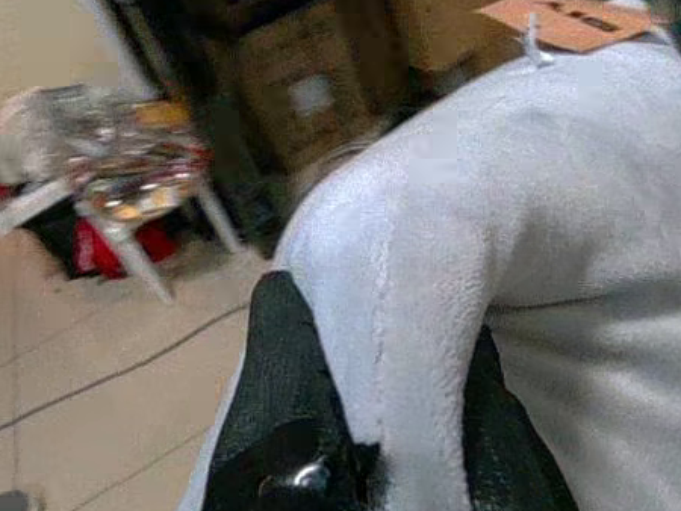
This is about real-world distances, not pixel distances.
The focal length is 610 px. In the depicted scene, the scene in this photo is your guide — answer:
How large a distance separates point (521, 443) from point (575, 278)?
3.9cm

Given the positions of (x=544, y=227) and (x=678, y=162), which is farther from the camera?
(x=678, y=162)

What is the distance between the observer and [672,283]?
0.11 meters

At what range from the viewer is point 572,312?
100 millimetres

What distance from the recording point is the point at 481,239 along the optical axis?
0.07m

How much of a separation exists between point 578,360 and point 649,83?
78 millimetres

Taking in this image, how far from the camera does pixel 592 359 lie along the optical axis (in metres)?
0.10

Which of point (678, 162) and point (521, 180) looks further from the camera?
point (678, 162)

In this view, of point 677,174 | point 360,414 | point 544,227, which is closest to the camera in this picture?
point 360,414

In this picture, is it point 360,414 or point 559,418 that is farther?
point 559,418

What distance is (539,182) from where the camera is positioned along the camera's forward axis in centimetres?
8.4

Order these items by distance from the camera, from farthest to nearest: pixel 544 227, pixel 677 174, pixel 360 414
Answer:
pixel 677 174, pixel 544 227, pixel 360 414

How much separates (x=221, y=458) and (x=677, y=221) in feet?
0.30

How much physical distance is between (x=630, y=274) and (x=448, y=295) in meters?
0.05

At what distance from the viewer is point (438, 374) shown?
62 millimetres

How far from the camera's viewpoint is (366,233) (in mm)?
68

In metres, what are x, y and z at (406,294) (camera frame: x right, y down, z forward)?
(0.007, 0.004, 0.063)

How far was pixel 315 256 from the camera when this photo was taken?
0.241 ft

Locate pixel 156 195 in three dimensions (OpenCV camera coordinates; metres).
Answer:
(-0.363, -0.118, 1.205)

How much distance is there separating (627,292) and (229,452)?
0.07 meters

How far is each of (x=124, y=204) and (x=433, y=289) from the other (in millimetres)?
1235

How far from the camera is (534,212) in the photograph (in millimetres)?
81

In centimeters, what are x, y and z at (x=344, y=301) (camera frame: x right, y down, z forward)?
(0.0, 0.5, 6.7)
